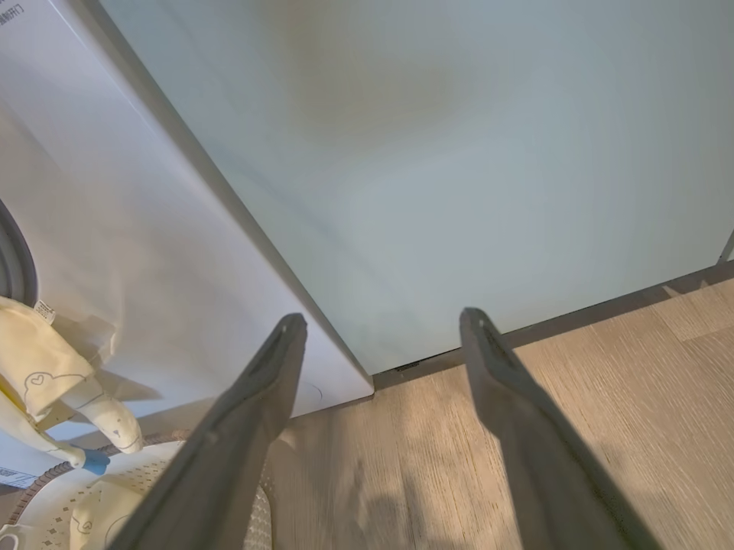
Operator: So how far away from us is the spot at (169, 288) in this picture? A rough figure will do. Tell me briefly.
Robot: The spot at (169, 288) lies at roughly 30 centimeters from the camera.
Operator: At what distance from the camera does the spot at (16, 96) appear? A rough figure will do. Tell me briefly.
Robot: The z-distance from the camera to the spot at (16, 96) is 19 centimeters.
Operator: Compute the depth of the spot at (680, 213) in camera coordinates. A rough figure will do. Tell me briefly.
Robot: Along the camera's viewing axis, the spot at (680, 213) is 32 centimeters out.
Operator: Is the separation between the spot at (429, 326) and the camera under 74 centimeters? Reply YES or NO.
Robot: YES.
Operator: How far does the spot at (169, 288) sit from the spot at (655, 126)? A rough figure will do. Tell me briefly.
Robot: Taking depth into account, the spot at (655, 126) and the spot at (169, 288) are 39 centimeters apart.
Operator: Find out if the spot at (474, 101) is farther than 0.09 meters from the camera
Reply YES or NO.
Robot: YES.
